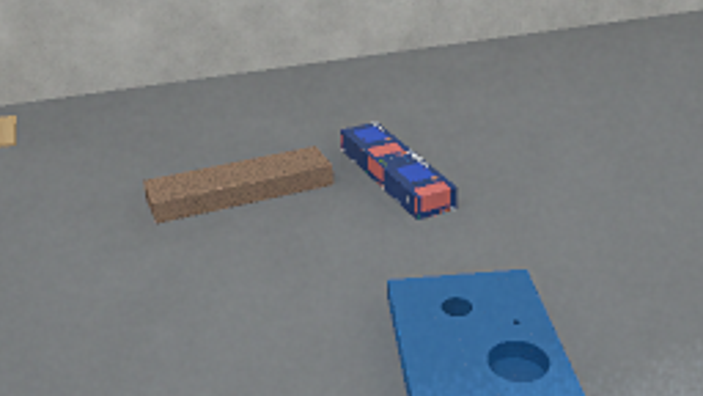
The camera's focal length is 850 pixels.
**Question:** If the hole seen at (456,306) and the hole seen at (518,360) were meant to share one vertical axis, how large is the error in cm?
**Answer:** 7.0cm.

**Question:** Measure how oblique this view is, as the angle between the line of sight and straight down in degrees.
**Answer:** 60 deg.

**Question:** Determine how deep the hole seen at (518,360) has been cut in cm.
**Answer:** 1.5cm.

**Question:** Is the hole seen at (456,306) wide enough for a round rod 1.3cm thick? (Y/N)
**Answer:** Y.

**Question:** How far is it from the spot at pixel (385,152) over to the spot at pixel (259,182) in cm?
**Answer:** 12.5cm.

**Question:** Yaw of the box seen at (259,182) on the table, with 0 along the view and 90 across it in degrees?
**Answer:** 68 deg.

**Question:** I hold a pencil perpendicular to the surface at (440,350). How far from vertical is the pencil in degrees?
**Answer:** 0 deg.

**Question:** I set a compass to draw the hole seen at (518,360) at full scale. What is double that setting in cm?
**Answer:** 4.2cm.

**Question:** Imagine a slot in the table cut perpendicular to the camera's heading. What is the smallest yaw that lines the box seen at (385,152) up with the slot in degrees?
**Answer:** 64 deg.

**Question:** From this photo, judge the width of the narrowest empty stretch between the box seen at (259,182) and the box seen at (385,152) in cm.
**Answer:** 3.5cm.

